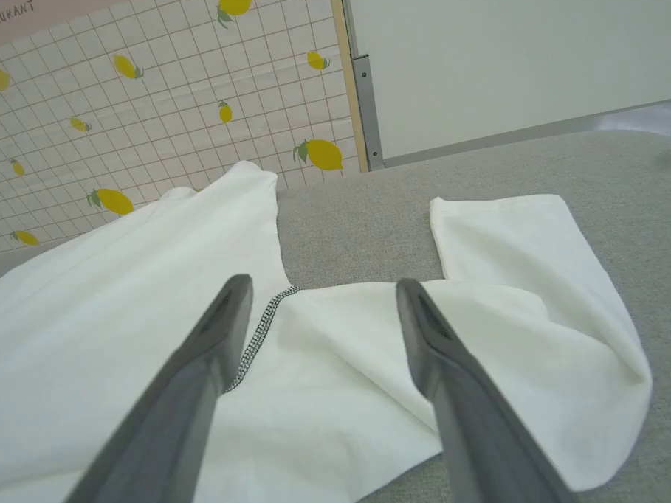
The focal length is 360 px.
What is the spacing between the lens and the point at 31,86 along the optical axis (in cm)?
78.1

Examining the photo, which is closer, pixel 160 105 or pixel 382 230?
pixel 382 230

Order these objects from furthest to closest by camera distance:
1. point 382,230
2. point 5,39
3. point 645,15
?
point 645,15 → point 5,39 → point 382,230

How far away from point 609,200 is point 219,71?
2.530 feet

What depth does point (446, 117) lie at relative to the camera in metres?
1.048

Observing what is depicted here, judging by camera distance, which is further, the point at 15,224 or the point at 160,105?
the point at 15,224

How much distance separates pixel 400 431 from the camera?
0.531ft

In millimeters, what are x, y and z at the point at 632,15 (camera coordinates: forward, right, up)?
(913, 743, 591)

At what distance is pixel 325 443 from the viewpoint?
0.162m

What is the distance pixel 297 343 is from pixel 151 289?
146mm

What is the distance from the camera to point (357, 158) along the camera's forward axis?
92.0cm

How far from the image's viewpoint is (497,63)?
968mm

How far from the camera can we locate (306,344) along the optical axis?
208mm

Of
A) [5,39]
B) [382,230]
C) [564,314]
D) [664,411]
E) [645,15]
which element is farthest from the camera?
[645,15]

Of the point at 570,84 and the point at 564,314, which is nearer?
the point at 564,314

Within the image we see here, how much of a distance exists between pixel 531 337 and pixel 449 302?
0.043 meters

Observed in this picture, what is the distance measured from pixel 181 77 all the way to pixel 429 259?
0.782 metres

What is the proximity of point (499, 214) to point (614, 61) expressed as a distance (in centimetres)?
104.6

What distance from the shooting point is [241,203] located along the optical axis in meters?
0.363

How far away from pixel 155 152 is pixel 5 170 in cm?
43.8

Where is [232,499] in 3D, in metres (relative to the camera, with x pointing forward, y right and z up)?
(0.152, -0.044, -0.108)

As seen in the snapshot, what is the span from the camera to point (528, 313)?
0.199 metres

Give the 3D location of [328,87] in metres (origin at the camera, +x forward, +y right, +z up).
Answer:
(0.816, -0.015, 0.370)
